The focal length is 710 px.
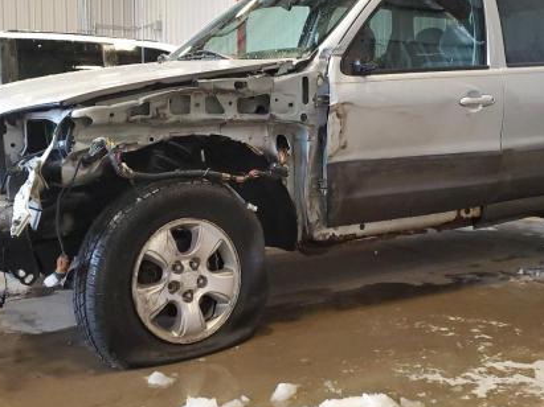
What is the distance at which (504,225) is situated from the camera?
241 inches

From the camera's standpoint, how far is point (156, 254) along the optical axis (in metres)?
2.86

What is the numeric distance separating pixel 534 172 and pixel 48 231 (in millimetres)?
2741

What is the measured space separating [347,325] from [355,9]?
1536mm

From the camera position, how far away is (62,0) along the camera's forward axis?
551 inches

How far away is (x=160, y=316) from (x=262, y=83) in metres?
1.13

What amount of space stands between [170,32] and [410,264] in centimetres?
1066

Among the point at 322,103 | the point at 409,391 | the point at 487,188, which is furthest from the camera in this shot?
the point at 487,188

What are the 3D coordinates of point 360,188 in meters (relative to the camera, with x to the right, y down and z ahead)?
(0.43, -0.07, 3.40)

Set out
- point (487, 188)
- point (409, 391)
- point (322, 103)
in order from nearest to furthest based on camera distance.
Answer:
point (409, 391), point (322, 103), point (487, 188)

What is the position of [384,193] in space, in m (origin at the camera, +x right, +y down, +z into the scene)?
(0.56, -0.05, 3.50)

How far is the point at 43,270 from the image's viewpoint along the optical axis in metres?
2.95

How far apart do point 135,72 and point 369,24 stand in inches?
45.8

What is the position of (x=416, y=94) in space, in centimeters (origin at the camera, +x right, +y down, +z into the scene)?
(72, -54, 350)

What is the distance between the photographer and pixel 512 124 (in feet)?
12.9

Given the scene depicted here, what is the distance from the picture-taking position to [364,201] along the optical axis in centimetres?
344

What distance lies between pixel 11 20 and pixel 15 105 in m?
11.6

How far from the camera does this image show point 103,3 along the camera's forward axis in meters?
14.7

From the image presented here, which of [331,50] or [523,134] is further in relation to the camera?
[523,134]

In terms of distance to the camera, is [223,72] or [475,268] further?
[475,268]

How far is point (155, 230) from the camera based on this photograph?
112 inches

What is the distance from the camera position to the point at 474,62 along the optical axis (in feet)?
12.5

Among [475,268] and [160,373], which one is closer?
[160,373]
